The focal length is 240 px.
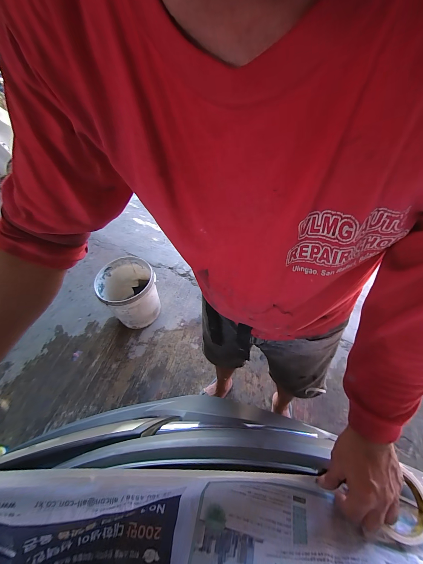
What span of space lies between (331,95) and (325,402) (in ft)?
4.288

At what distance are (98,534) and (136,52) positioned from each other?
595 millimetres

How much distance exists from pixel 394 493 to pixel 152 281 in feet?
3.570

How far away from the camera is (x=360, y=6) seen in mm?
111

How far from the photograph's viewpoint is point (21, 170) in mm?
260

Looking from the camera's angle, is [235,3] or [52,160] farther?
[52,160]

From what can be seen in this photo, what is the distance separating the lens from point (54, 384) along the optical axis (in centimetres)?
119.8

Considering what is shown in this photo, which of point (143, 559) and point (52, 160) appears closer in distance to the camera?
point (52, 160)

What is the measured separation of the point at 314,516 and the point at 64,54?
0.652 metres

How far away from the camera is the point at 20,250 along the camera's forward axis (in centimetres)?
31.2

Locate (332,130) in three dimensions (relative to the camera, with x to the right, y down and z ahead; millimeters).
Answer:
(74, -93, 147)

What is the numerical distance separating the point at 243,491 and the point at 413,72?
538mm

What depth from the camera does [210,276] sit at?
0.329m

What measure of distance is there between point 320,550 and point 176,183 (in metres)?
0.522

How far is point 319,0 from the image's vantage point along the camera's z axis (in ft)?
0.376

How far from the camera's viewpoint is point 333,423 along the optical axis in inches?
42.72

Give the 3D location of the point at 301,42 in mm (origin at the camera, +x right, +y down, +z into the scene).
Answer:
(47, -125, 126)

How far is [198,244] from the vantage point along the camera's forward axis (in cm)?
29.7

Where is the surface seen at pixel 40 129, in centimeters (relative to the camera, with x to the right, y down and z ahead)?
(-16.5, -14.8, 23.2)

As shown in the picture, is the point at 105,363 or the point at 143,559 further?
the point at 105,363

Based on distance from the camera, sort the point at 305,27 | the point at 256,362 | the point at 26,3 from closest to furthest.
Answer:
the point at 305,27 → the point at 26,3 → the point at 256,362

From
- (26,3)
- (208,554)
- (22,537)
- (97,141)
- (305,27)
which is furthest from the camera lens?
(208,554)

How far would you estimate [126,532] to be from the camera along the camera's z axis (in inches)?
14.66
